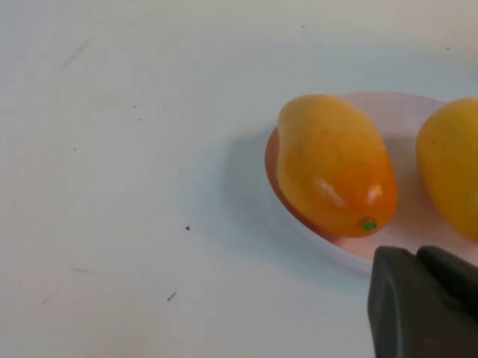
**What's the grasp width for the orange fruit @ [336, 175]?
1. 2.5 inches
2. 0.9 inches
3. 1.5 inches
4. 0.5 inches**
1.

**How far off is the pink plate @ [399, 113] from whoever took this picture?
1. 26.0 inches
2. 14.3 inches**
2.

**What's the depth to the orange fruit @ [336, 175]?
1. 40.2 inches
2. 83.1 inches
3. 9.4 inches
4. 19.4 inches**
3.

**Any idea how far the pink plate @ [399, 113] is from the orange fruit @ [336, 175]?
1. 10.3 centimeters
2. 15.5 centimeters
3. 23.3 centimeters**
2.

